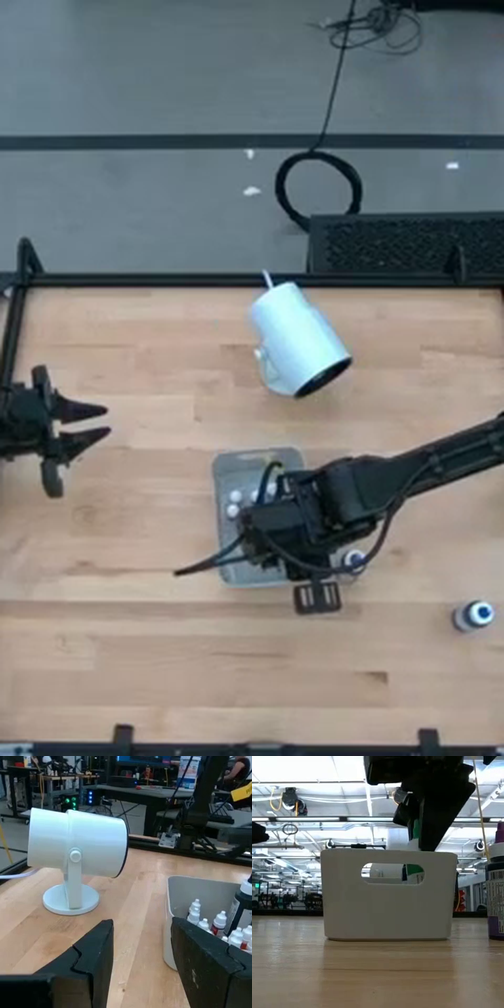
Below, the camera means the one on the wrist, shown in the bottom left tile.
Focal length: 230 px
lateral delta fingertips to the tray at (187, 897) 10.4 centimeters to the right.
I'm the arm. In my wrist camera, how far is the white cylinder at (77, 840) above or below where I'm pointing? 0.2 centimeters up.
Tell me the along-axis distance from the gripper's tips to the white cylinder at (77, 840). 24.1 centimeters.
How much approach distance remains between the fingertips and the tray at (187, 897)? 25.5 centimeters.
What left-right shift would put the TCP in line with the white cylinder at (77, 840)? 7.4 centimeters to the left.
